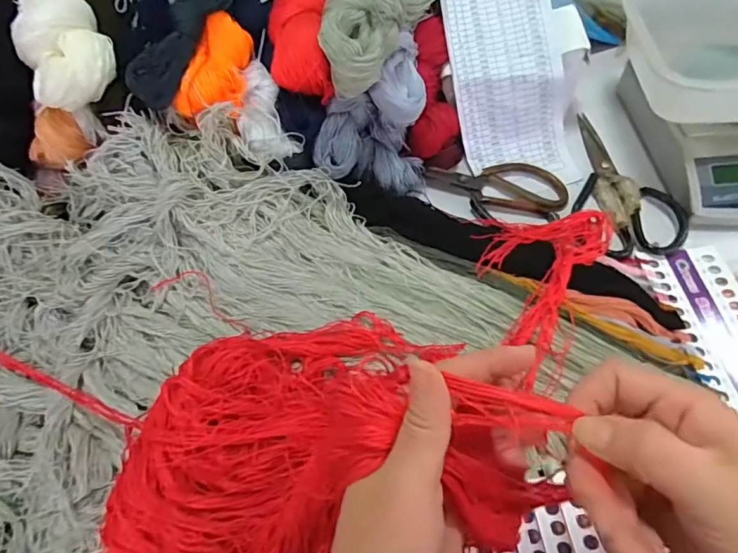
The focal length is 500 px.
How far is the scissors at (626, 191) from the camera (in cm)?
56.4
